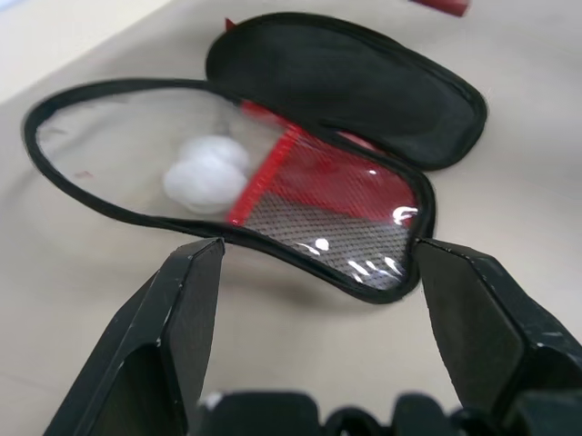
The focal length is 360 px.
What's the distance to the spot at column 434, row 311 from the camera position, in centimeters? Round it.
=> 9
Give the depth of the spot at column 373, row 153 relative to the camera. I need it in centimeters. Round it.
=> 26
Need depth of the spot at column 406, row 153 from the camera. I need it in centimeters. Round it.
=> 26
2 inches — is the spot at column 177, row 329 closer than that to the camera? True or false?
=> false
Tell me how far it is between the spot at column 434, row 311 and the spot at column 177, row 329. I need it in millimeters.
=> 63
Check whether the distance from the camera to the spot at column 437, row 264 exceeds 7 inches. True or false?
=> false
